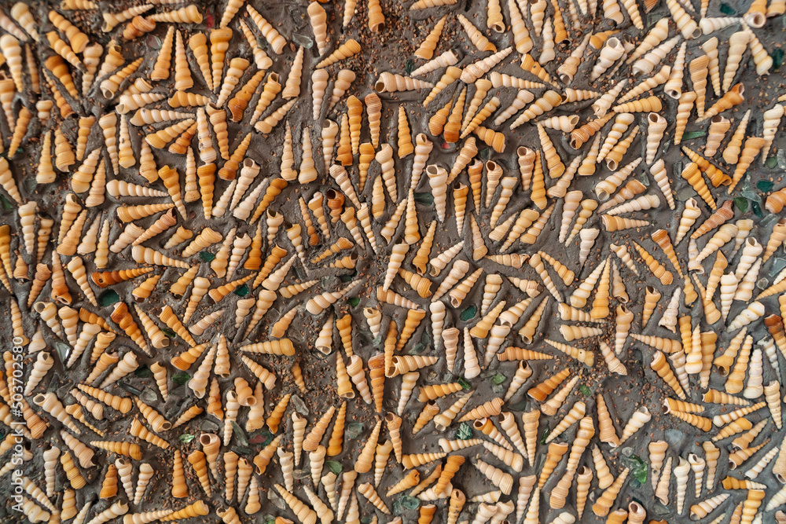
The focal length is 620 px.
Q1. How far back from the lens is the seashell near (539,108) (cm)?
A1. Depth: 47.0 cm.

